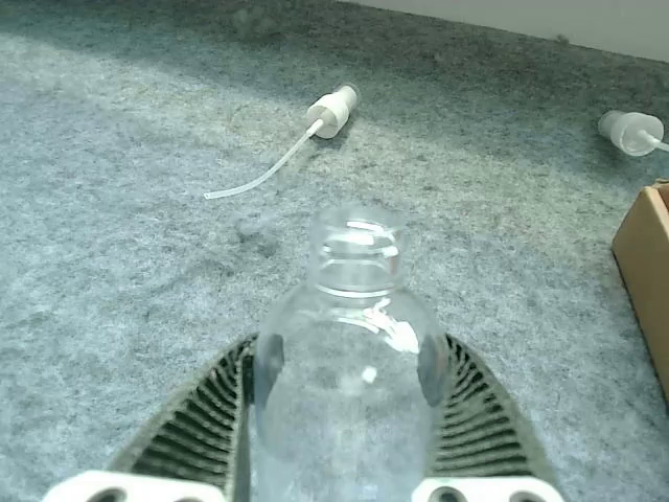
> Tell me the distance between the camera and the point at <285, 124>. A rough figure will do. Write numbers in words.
Three hundred thirteen millimetres.
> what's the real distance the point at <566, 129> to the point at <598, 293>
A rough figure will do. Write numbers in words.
One hundred thirty-three millimetres.
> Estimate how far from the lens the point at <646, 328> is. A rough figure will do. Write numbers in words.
Two hundred fourteen millimetres.
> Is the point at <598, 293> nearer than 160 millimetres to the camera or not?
No.
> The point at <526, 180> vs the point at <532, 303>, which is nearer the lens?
The point at <532, 303>.
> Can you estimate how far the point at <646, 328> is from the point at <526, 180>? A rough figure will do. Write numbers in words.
One hundred seven millimetres.
